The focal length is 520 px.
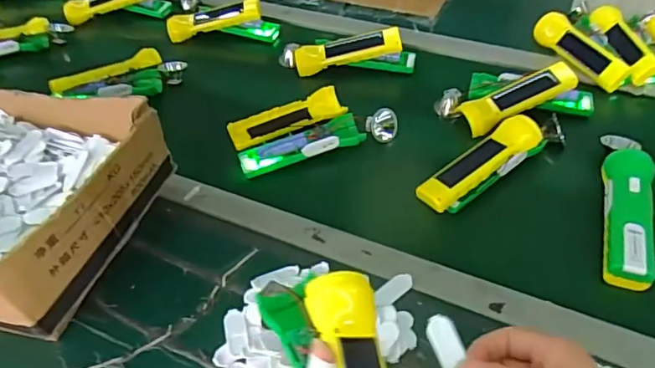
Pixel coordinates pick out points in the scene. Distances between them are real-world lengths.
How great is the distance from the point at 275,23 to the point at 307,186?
1.371 feet

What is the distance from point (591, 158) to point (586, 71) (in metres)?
0.163

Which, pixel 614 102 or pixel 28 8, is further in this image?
pixel 28 8

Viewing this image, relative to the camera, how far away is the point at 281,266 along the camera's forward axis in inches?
22.11

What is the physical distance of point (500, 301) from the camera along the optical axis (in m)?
0.526

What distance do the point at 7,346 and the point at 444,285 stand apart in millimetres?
449

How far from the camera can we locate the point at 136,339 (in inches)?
20.47

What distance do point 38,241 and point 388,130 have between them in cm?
45.3

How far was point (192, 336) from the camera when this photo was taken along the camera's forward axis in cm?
51.6

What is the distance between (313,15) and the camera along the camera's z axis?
0.990 meters

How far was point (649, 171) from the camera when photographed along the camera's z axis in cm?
58.3

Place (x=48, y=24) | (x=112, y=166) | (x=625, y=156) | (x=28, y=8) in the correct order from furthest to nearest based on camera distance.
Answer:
(x=28, y=8) > (x=48, y=24) > (x=625, y=156) > (x=112, y=166)

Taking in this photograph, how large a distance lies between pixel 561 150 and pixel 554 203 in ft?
0.250

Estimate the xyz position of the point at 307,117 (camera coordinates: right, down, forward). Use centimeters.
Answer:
(-2.8, -9.6, 75.4)

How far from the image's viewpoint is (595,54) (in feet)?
2.547

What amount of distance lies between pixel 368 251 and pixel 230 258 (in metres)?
0.153

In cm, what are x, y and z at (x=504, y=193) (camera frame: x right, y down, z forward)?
(23.2, 1.3, 68.4)

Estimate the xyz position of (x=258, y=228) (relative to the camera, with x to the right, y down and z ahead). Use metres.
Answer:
(-0.080, 0.052, 0.608)

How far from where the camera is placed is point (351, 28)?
3.084 feet

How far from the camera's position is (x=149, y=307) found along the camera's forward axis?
1.789ft

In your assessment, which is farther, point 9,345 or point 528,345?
point 9,345

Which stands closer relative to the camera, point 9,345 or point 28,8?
point 9,345

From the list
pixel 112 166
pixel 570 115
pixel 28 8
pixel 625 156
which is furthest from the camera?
pixel 28 8
